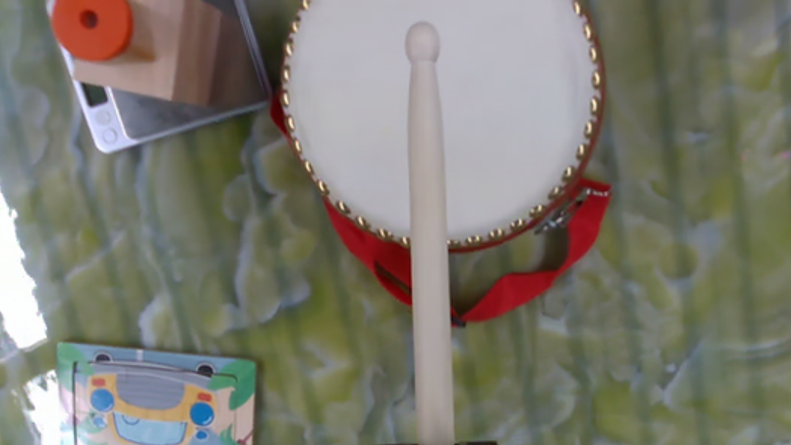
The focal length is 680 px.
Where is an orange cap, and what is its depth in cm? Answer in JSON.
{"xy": [106, 30], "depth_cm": 35.0}
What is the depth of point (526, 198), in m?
0.361
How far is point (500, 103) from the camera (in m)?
0.349
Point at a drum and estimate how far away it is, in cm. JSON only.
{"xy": [518, 65], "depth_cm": 34.5}
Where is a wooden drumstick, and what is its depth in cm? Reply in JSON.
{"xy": [430, 344], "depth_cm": 17.3}
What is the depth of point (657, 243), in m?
0.474
